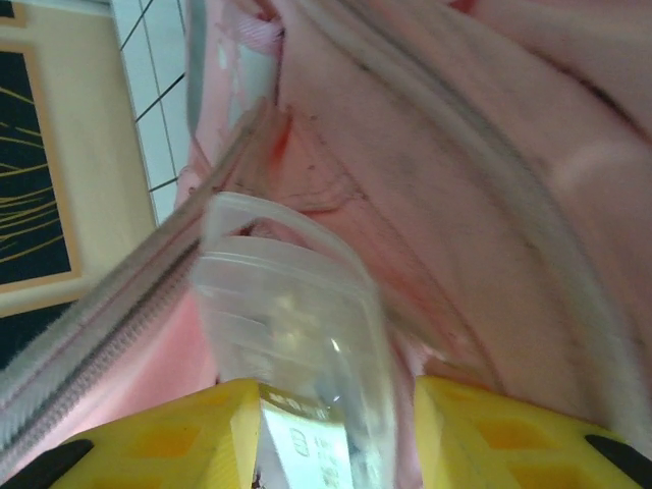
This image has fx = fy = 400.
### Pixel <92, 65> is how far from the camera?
59.3 centimetres or so.

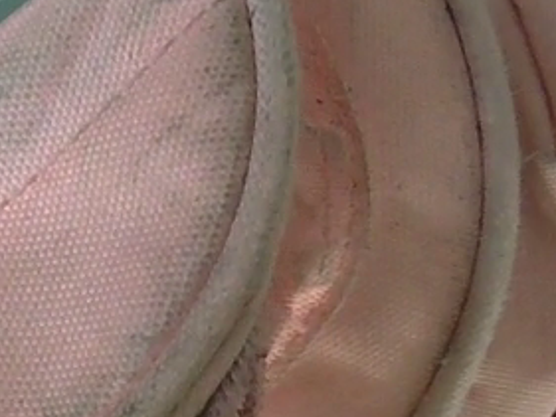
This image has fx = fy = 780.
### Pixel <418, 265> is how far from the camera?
11.7 centimetres or so.

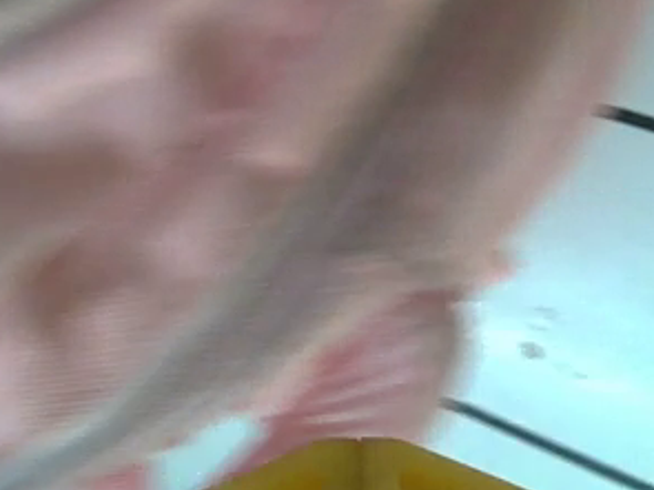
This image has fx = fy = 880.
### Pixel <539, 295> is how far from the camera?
25.0 centimetres or so.

